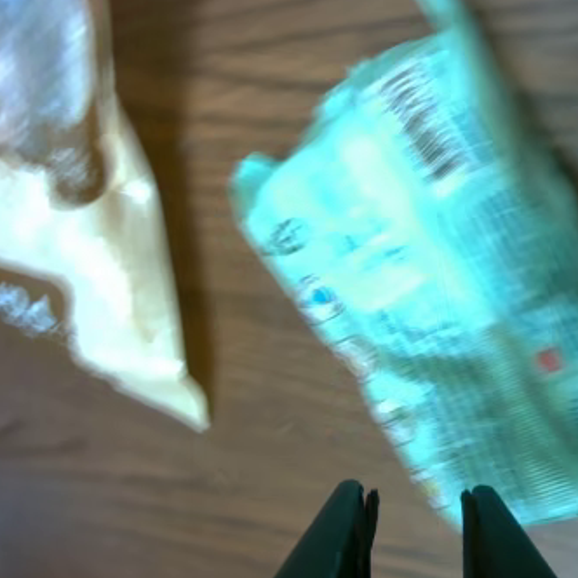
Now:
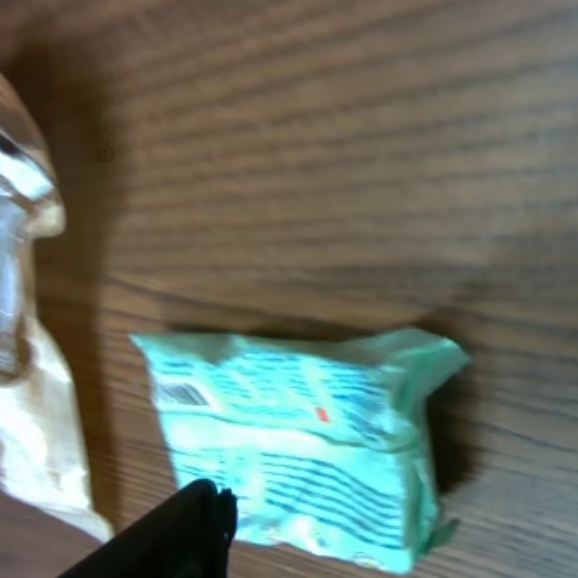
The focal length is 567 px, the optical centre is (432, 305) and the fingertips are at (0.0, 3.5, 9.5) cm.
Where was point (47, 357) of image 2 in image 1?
[128, 167]
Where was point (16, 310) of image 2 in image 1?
[86, 91]
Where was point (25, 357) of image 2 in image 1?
[101, 168]
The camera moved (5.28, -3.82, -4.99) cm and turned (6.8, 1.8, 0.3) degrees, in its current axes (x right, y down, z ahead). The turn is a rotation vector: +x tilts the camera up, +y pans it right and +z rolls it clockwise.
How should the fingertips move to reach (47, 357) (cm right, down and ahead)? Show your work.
In image 1: (128, 167)
Lens distortion: small
Without the rotation = (128, 167) rotated by (-6.8, -1.8, -0.3) degrees = (111, 236)
Shift in y = 236 - 357 = -121 px
Pixels from centre = 236 - 305 = -69 px
Depth = (focal length * move down - pixels from centre * move ahead) / shift = (567 * (-3.82) - (-69) * (-4.99)) / (-121) = (-2165.94 - 344.31) / (-121) = -2510.25 / (-121) = 20.7 cm
Right of the camera = (x - centre x) * depth / focal length = (47 - 432) * 20.7 / 567 = -14.1 cm
Down from the camera = (y - centre y) * depth / focal length = (357 - 305) * 20.7 / 567 = 1.9 cm
Offset = (right, down, depth) - fingertips = (-14.1, 1.9, 20.7) - (0.0, 3.5, 9.5) = (-14.1, -1.6, 11.2) cm
Between the fingers? no
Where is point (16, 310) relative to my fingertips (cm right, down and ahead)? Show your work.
In image 1: (86, 91)
Lens distortion: small
Without the rotation = (86, 91) rotated by (-6.8, -1.8, -0.3) degrees = (73, 163)
Shift in y = 163 - 310 = -147 px
Pixels from centre = 163 - 305 = -142 px
Depth = (focal length * move down - pixels from centre * move ahead) / shift = (567 * (-3.82) - (-142) * (-4.99)) / (-147) = (-2165.94 - 708.58) / (-147) = -2874.52 / (-147) = 19.6 cm
Right of the camera ≈ -14.6 cm
Down from the camera ≈ 0.2 cm
Offset = (right, down, depth) - fingertips = (-14.6, 0.2, 19.6) - (0.0, 3.5, 9.5) = (-14.6, -3.3, 10.1) cm
Between the fingers? no
